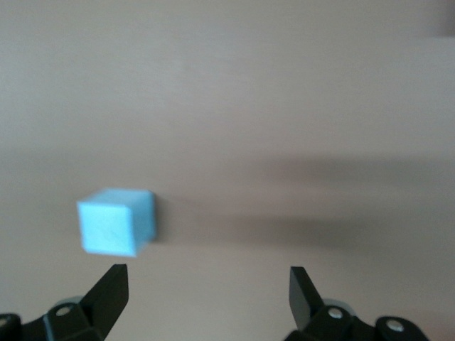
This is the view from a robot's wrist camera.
open gripper how much for the blue block?
[A] 243 mm [B] 86 mm [C] 145 mm
B
